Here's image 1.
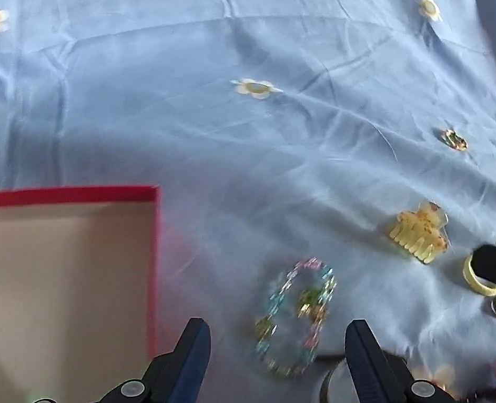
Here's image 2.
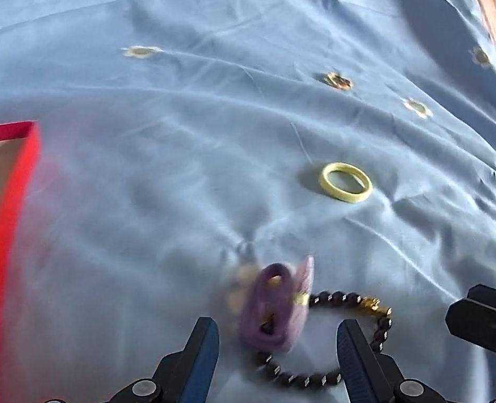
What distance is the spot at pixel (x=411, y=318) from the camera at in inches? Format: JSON {"estimate_in": 6.2}
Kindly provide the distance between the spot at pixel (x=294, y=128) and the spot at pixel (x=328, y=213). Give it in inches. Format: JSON {"estimate_in": 3.2}
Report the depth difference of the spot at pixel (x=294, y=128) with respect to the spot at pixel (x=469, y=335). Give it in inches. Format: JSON {"estimate_in": 5.6}
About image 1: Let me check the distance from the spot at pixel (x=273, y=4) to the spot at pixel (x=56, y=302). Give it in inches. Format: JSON {"estimate_in": 15.1}
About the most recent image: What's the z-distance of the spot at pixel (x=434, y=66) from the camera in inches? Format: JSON {"estimate_in": 18.7}
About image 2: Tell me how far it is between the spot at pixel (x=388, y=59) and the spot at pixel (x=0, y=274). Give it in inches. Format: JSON {"estimate_in": 22.0}
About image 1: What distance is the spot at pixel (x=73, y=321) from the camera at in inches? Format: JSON {"estimate_in": 6.3}
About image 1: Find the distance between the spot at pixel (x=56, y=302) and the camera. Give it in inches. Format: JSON {"estimate_in": 6.5}
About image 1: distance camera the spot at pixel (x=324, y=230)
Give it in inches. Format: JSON {"estimate_in": 8.4}
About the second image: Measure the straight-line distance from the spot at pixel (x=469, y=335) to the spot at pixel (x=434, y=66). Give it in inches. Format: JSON {"estimate_in": 20.9}
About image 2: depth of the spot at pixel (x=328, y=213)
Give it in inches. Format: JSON {"estimate_in": 8.3}
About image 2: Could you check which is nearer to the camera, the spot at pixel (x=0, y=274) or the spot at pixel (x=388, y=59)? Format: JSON {"estimate": "spot at pixel (x=0, y=274)"}
